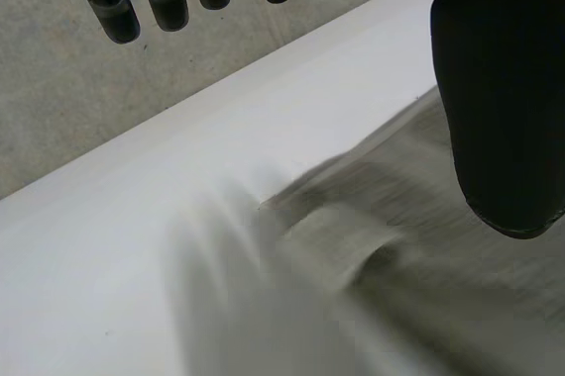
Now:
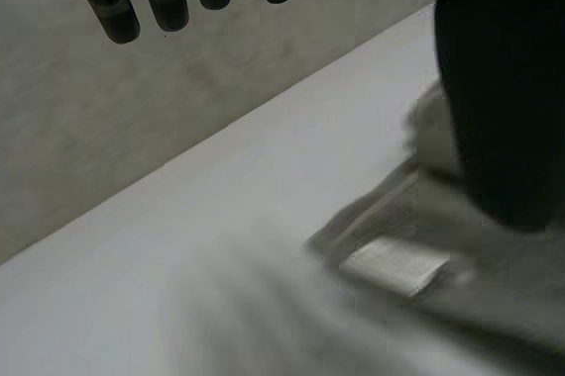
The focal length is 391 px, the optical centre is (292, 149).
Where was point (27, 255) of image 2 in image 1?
[107, 147]
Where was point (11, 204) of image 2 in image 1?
[93, 98]
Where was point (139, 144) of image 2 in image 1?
[210, 51]
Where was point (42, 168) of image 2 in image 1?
[120, 66]
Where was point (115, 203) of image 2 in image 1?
[187, 105]
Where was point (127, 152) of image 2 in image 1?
[199, 58]
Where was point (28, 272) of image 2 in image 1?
[110, 160]
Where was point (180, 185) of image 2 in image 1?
[253, 90]
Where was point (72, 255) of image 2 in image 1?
[151, 147]
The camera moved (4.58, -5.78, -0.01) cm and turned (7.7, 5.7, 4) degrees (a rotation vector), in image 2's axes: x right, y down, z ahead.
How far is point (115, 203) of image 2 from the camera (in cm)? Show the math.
Same point in image 1: (187, 105)
Lens distortion: small
Without the rotation = (187, 105) rotated by (-7.7, -5.7, -4) degrees = (144, 166)
Disparity in y = 166 - 203 = -37 px
Pixels from centre = 166 - 149 = 17 px
Depth = (focal length · move down - pixels from centre · move ahead) / disparity = (391 · (-5.78) - 17 · (-0.01)) / (-37) = (-2259.98 - (-0.17)) / (-37) = -2259.81 / (-37) = 61.1 cm
